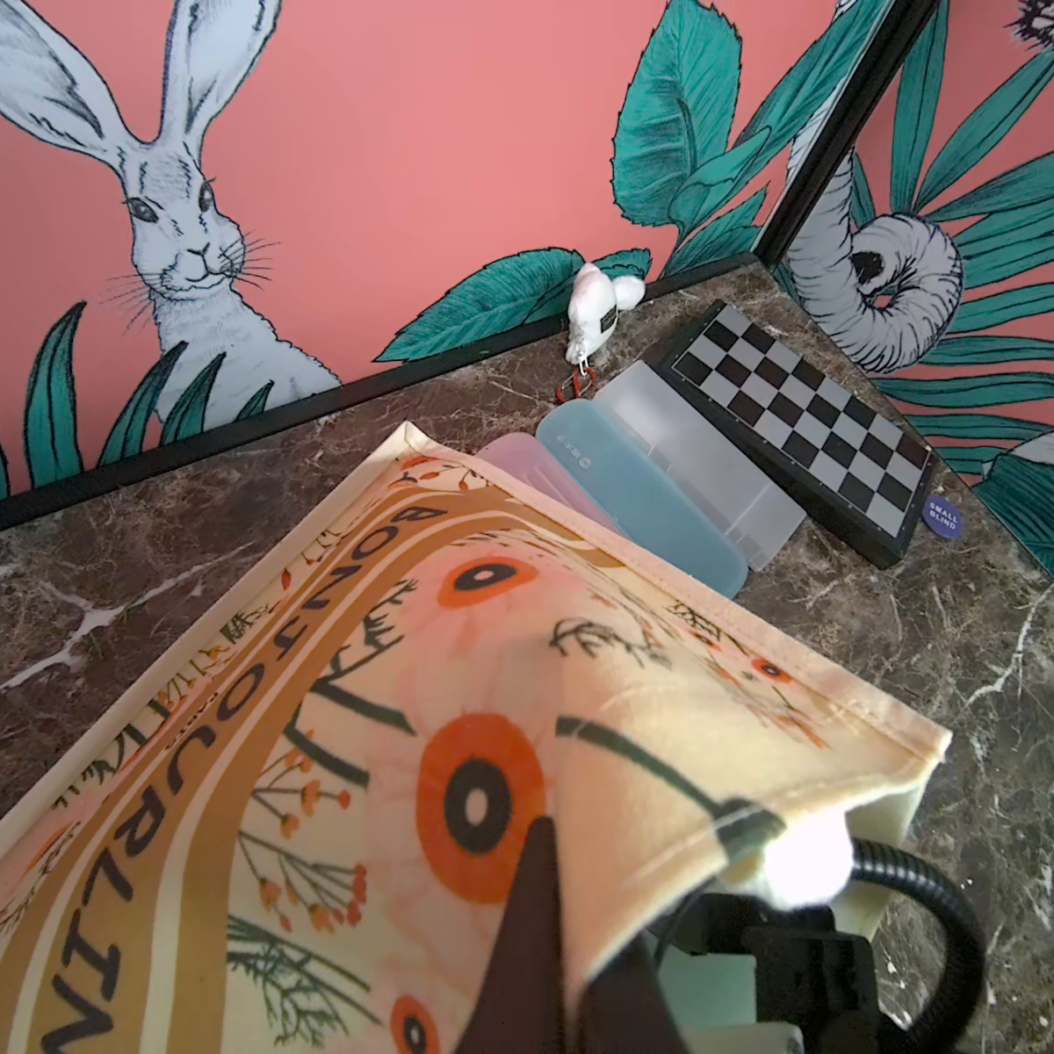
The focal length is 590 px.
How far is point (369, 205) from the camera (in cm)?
42.7
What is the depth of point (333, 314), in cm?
47.8
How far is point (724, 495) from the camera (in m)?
0.529
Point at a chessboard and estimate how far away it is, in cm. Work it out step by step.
Pixel: (838, 455)
Edges: (676, 339), (918, 518)
Size in pixels = √((918 - 676)² + (518 - 339)²) = 301 px
Physical size ≈ 28.6 cm
Depth = focal length · physical size / size in pixels = 590 · 28.6 / 301 = 56.1 cm
